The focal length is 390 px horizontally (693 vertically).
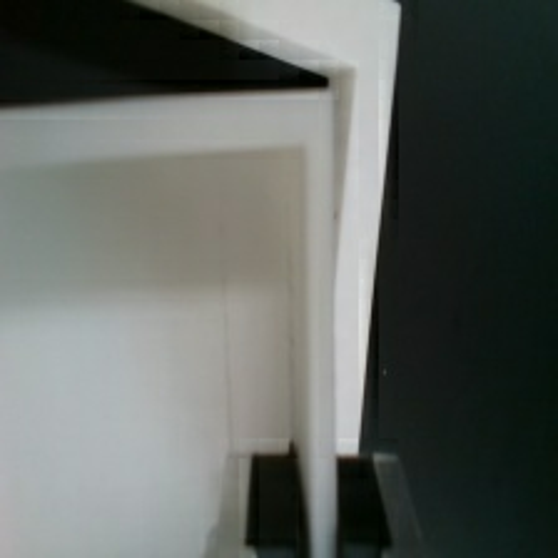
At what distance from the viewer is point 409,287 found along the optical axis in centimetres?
22.5

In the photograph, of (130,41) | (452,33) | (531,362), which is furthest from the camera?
(531,362)

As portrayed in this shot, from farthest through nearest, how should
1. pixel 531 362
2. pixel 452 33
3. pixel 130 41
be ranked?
pixel 531 362 > pixel 452 33 > pixel 130 41

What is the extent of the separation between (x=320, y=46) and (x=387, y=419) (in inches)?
4.97

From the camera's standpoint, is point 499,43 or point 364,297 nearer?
point 364,297

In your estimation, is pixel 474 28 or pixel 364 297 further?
pixel 474 28

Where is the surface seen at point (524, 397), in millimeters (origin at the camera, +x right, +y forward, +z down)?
(159, 261, 46)

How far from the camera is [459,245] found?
234mm

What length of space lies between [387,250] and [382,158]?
43 millimetres

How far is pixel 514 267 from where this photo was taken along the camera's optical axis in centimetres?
24.9

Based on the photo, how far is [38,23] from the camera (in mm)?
160

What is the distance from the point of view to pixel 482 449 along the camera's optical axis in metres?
0.253

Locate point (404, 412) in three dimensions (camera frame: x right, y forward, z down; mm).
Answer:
(72, 232, 46)

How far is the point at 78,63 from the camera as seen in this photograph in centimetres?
16.5

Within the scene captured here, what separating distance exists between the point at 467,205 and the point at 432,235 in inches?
1.00

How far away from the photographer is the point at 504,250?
0.803 ft

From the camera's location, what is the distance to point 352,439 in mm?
189

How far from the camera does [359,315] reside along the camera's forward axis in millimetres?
187

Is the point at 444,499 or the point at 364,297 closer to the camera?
the point at 364,297

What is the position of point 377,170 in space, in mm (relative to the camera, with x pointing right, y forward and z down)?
(44, 184, -27)

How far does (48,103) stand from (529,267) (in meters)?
0.272

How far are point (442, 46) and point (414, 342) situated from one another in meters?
0.095

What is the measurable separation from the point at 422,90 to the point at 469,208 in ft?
0.168
